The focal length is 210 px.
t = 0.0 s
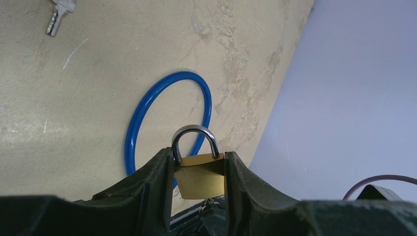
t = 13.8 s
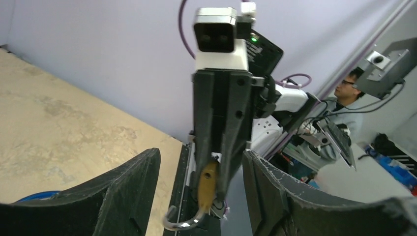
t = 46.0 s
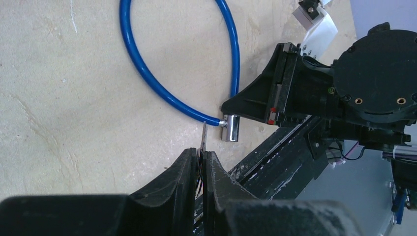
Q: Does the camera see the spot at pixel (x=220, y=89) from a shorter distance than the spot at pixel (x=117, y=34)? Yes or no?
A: no
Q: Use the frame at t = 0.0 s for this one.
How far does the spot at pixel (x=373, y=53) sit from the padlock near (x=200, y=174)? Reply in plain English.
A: About 28.9 inches, straight-line.
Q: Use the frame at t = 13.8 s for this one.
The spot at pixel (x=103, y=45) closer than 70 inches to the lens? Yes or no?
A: yes
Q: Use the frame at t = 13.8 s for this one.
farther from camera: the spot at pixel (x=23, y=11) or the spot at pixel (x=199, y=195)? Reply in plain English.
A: I'd go with the spot at pixel (x=23, y=11).
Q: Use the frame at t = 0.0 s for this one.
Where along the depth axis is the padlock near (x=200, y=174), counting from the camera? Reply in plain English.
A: 5.7 inches or so.
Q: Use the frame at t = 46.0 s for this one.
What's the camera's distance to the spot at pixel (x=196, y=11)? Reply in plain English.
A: The depth is 11.8 inches.
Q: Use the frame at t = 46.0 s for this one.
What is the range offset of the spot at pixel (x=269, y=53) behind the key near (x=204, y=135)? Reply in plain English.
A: 3.1 inches.
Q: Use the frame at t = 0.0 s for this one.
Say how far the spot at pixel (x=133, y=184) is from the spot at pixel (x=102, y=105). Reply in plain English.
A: Close to 7.0 inches.
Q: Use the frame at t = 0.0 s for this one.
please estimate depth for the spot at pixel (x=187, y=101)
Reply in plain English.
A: Approximately 13.6 inches.
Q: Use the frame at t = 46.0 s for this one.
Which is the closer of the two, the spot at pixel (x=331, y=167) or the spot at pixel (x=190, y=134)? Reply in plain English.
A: I'd say the spot at pixel (x=190, y=134).
